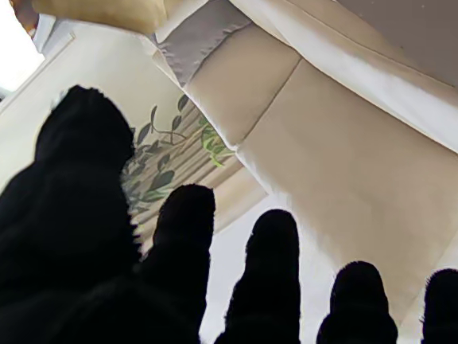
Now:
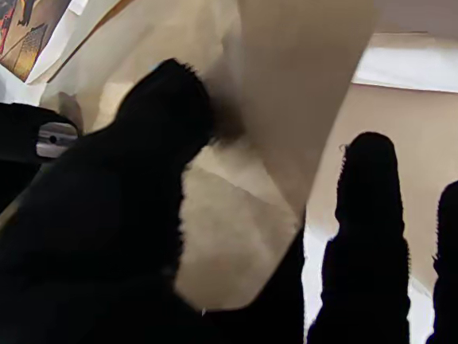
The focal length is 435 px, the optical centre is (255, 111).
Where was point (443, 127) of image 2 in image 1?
[441, 182]
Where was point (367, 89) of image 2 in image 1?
[394, 122]
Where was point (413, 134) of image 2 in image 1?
[414, 178]
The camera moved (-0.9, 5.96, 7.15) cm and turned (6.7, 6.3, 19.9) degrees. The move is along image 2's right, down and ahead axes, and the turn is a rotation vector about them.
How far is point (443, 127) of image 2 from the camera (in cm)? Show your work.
Match in image 1: (441, 182)
Lens distortion: small
Without the rotation = (441, 182) rotated by (-6.7, -6.3, -19.9) degrees = (411, 172)
Parallax in y = 172 - 127 = 45 px
Pixels from centre = 172 - 111 = 61 px
Depth = (focal length * move down - pixels from centre * move ahead) / parallax = (435 * 5.96 - 61 * 7.15) / 45 = (2592.6 - 436.15) / 45 = 2156.45 / 45 = 47.9 cm
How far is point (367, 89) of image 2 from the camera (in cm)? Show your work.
Match in image 1: (394, 122)
Lens distortion: small
Without the rotation = (394, 122) rotated by (-6.7, -6.3, -19.9) degrees = (348, 132)
Parallax in y = 132 - 89 = 43 px
Pixels from centre = 132 - 111 = 21 px
Depth = (focal length * move down - pixels from centre * move ahead) / parallax = (435 * 5.96 - 21 * 7.15) / 43 = (2592.6 - 150.15) / 43 = 2442.45 / 43 = 56.8 cm
